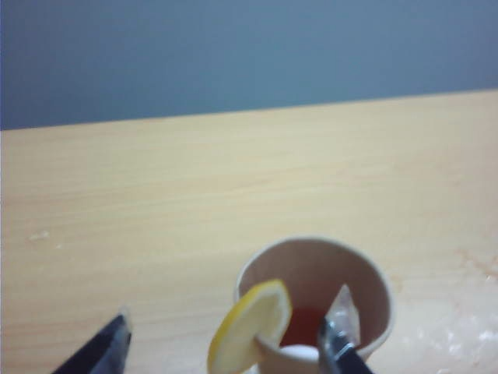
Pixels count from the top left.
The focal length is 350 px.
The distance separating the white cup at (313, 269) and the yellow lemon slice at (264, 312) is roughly 6 cm.
